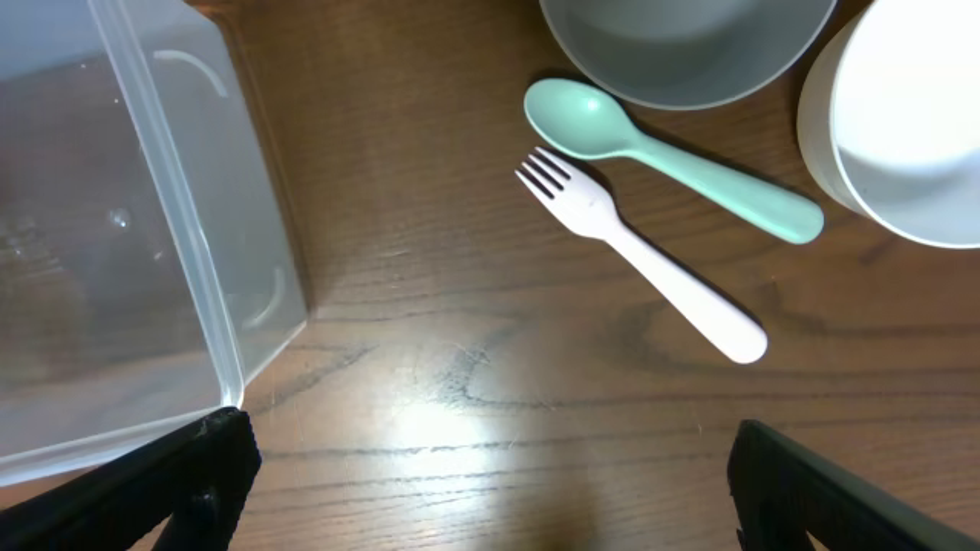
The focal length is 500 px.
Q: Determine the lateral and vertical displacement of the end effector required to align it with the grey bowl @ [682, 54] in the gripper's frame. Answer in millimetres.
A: right: 93; up: 68
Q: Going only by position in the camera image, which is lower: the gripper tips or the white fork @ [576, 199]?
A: the gripper tips
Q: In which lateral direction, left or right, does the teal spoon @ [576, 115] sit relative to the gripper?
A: right
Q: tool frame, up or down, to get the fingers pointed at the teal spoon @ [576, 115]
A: up
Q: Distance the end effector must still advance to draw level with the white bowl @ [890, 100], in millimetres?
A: 180
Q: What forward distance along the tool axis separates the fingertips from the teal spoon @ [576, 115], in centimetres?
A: 17.4
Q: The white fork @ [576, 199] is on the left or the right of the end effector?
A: right
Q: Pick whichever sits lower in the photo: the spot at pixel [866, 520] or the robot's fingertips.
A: the spot at pixel [866, 520]
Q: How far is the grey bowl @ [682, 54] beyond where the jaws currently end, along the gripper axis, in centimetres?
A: 18.7
